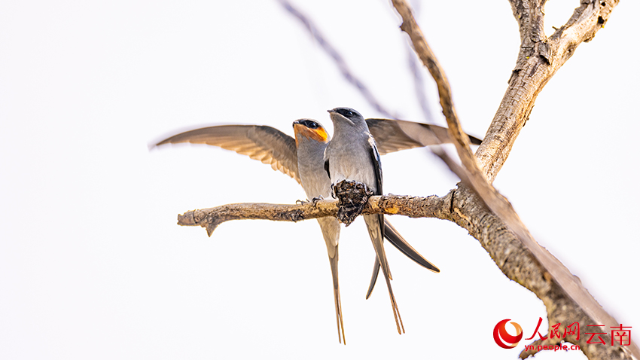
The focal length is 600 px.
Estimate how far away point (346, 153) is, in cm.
62.4
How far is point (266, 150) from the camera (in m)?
0.786
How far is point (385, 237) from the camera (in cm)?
65.7
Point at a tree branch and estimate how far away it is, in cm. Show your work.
Location: (311, 211)
Opposite edges: (178, 218), (442, 204)
Span in pixels = √((442 − 178)² + (218 − 204)²) = 264 px
Real span ≈ 26.0 cm
Distance = focal length × real span ÷ span in pixels = 600 × 26.0 ÷ 264 = 59.1 cm
